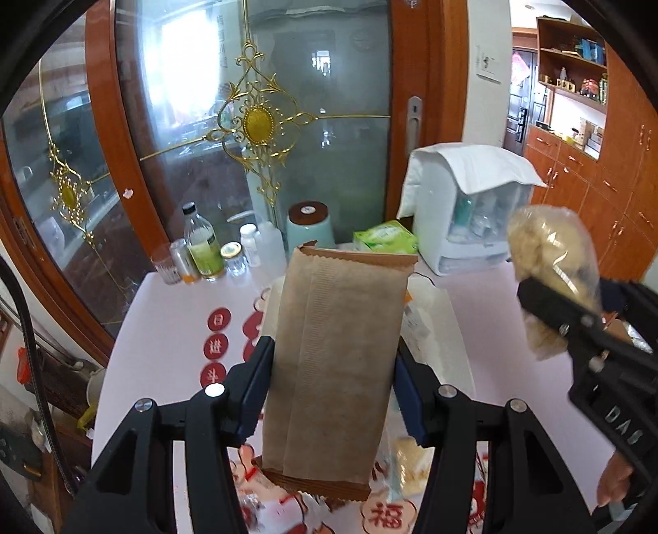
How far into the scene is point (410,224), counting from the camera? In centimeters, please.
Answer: I'd say 63.8 cm.
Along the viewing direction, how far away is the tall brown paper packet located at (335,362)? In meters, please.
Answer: It's about 0.100 m away.
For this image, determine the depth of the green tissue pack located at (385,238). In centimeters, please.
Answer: 56.1 cm or so.
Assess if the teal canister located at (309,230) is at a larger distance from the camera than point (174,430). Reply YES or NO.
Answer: YES
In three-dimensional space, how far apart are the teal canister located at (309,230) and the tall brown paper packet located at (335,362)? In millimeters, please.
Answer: I'd say 442 mm.
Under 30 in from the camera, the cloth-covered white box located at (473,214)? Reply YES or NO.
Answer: YES
